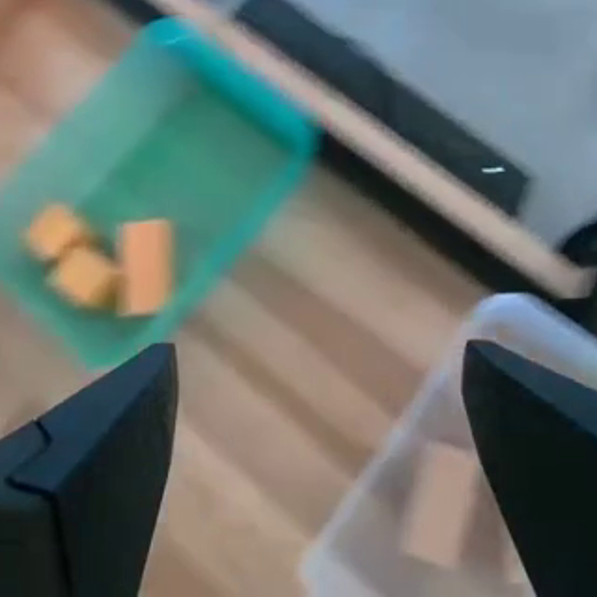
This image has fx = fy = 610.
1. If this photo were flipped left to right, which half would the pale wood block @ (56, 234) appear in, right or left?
right
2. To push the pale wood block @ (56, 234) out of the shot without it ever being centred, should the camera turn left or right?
right
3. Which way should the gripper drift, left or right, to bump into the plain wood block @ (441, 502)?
right
